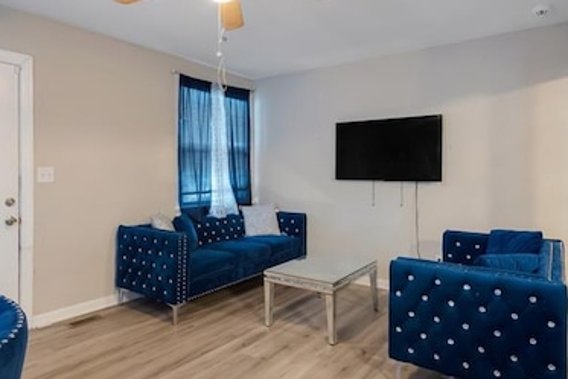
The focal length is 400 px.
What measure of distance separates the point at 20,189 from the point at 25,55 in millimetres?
1079

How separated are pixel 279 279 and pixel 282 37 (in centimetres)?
222

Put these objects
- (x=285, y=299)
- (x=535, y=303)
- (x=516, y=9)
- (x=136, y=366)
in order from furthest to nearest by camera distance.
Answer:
(x=285, y=299), (x=516, y=9), (x=136, y=366), (x=535, y=303)

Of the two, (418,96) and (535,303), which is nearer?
(535,303)

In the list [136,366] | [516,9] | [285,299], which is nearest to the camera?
[136,366]

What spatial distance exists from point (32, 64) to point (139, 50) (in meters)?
1.08

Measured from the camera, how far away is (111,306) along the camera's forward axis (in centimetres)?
374

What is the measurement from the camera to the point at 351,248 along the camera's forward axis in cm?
476

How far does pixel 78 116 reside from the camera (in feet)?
11.3

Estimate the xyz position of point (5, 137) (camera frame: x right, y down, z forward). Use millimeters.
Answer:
(-2187, -407, 2978)

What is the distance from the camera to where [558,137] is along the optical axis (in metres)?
3.67

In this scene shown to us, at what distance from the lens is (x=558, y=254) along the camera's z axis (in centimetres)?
284

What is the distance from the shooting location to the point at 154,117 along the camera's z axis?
411cm

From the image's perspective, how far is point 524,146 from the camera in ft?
12.5

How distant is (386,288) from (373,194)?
1032 millimetres

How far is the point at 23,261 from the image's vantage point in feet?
10.2

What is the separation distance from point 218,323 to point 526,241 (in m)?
2.44

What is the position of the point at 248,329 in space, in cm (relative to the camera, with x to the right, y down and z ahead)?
(-30, 113, 332)

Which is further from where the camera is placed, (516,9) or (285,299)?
(285,299)

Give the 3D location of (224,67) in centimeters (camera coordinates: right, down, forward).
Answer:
(-74, -148, 479)

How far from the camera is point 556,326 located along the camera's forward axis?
2002mm

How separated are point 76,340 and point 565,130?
172 inches

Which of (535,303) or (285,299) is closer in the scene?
(535,303)
